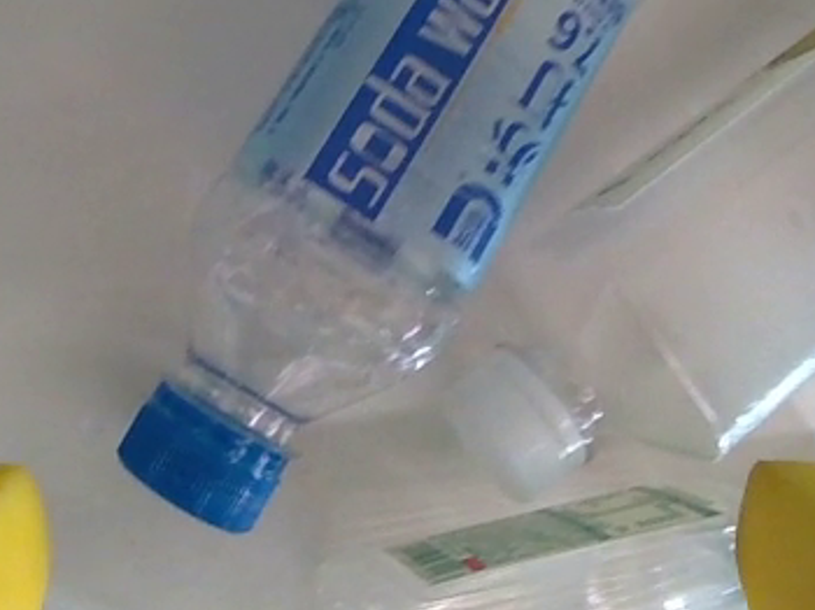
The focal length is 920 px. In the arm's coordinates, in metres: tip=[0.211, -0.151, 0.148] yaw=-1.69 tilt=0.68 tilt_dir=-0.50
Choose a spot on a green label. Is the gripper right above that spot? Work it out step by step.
Green label: pixel (445, 557)
Spot straight below the gripper: (260, 428)
Error right in the image ≈ 0.040 m
Error up in the image ≈ -0.028 m
Image right, in the arm's axes = (cos(yaw), sin(yaw)) = (cos(-1.69), sin(-1.69)) = (-0.119, -0.993)
Image up, in the arm's axes = (-sin(yaw), cos(yaw)) = (0.993, -0.119)
Move = error right × image right + error up × image up = 0.040 × (-0.119, -0.993) + (-0.028) × (0.993, -0.119) = (-0.033, -0.036) m
New position = tip + move = (0.211, -0.151) + (-0.033, -0.036) = (0.178, -0.187) m
Distance to move = √((-0.033)² + (-0.036)²) = 0.049 m
Lined up (within 0.02 m)? 0.049 ≥ 0.02, so no
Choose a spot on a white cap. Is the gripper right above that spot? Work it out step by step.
White cap: pixel (511, 422)
Spot straight below the gripper: (260, 428)
Error right in the image ≈ 0.055 m
Error up in the image ≈ -0.002 m
Image right, in the arm's axes = (cos(yaw), sin(yaw)) = (cos(-1.69), sin(-1.69)) = (-0.119, -0.993)
Image up, in the arm's axes = (-sin(yaw), cos(yaw)) = (0.993, -0.119)
Move = error right × image right + error up × image up = 0.055 × (-0.119, -0.993) + (-0.002) × (0.993, -0.119) = (-0.009, -0.054) m
New position = tip + move = (0.211, -0.151) + (-0.009, -0.054) = (0.202, -0.205) m
Distance to move = √((-0.009)² + (-0.054)²) = 0.055 m
Lined up (within 0.02 m)? 0.055 ≥ 0.02, so no
